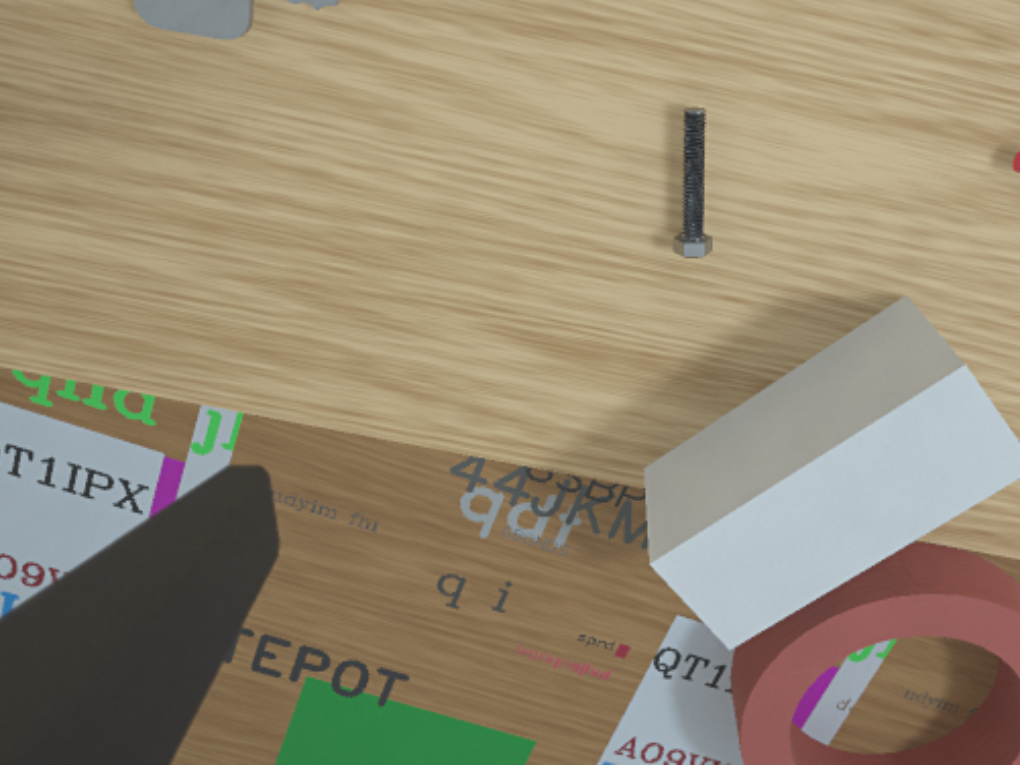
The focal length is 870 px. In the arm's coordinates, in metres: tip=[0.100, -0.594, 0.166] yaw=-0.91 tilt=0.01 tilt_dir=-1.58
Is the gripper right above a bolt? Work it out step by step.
Bolt: at (693, 190)
Where the gripper would land: (652, 156)
Offset right in the image ≈ 0.011 m
Offset up in the image ≈ -0.007 m
Image right, in the arm's axes = (cos(yaw), sin(yaw)) = (cos(-0.91), sin(-0.91)) = (0.614, -0.790)
Image up, in the arm's axes = (-sin(yaw), cos(yaw)) = (0.790, 0.614)
Move = offset right · image right + offset up · image up = 0.011 · (0.614, -0.790) + (-0.007) · (0.790, 0.614) = (0.001, -0.013) m
Target = tip + move = (0.100, -0.594) + (0.001, -0.013) = (0.101, -0.607) m
Distance to move = √(0.001² + (-0.013)²) = 0.013 m
Lined up (within 0.02 m)? 0.013 < 0.02, so yes
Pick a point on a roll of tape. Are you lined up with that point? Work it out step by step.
Roll of tape: at (913, 607)
Where the gripper would land: (652, 156)
Offset right in the image ≈ 0.080 m
Offset up in the image ≈ -0.129 m
Image right, in the arm's axes = (cos(yaw), sin(yaw)) = (cos(-0.91), sin(-0.91)) = (0.614, -0.790)
Image up, in the arm's axes = (-sin(yaw), cos(yaw)) = (0.790, 0.614)
Move = offset right · image right + offset up · image up = 0.080 · (0.614, -0.790) + (-0.129) · (0.790, 0.614) = (-0.053, -0.142) m
Target = tip + move = (0.100, -0.594) + (-0.053, -0.142) = (0.047, -0.736) m
Distance to move = √((-0.053)² + (-0.142)²) = 0.152 m
Lined up (within 0.02 m)? 0.152 ≥ 0.02, so no
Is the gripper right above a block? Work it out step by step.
Block: at (825, 475)
Where the gripper would land: (652, 156)
Offset right in the image ≈ 0.044 m
Offset up in the image ≈ -0.069 m
Image right, in the arm's axes = (cos(yaw), sin(yaw)) = (cos(-0.91), sin(-0.91)) = (0.614, -0.790)
Image up, in the arm's axes = (-sin(yaw), cos(yaw)) = (0.790, 0.614)
Move = offset right · image right + offset up · image up = 0.044 · (0.614, -0.790) + (-0.069) · (0.790, 0.614) = (-0.027, -0.077) m
Target = tip + move = (0.100, -0.594) + (-0.027, -0.077) = (0.073, -0.671) m
Distance to move = √((-0.027)² + (-0.077)²) = 0.082 m
Lined up (within 0.02 m)? 0.082 ≥ 0.02, so no
